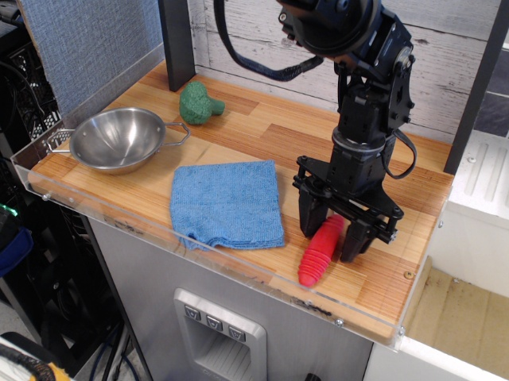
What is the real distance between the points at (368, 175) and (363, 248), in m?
0.073
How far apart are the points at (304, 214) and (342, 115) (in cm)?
10.4
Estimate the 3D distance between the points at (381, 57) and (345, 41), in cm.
4.8
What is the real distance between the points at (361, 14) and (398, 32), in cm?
6.0
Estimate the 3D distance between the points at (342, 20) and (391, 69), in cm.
7.9
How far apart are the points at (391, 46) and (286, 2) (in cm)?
9.2
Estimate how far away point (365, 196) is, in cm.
38.1
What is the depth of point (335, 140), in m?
0.362
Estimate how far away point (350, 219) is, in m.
0.398
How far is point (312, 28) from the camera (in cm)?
26.5
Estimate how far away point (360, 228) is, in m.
0.380
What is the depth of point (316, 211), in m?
0.424
